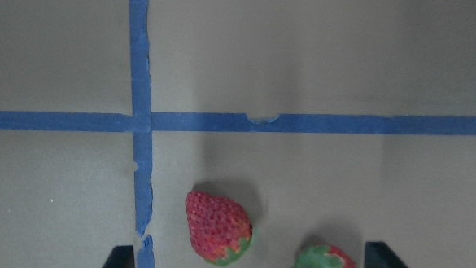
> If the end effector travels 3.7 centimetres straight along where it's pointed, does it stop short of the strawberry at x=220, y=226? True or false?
false
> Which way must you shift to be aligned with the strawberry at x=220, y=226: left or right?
left
